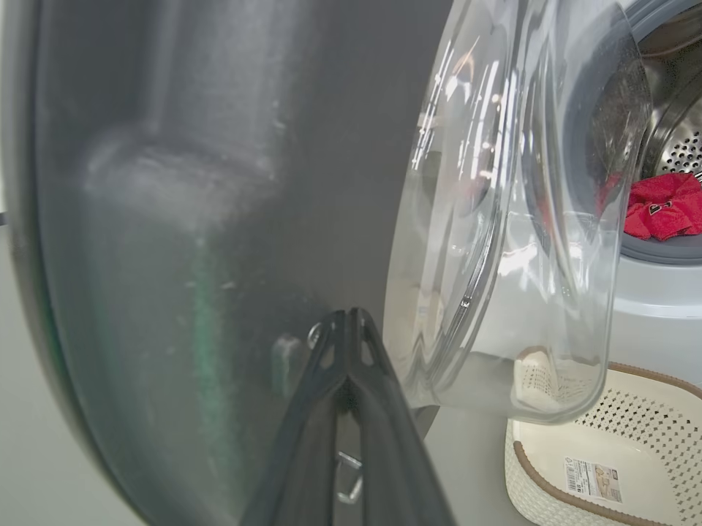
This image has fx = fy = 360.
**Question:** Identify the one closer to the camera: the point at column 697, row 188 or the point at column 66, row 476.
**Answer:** The point at column 697, row 188

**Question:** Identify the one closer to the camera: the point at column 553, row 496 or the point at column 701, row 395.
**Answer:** The point at column 553, row 496

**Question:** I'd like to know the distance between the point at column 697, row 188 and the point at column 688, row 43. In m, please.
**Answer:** 0.248 metres

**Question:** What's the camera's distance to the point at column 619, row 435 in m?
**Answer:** 0.529 metres

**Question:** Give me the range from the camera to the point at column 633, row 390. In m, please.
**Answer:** 0.490 metres

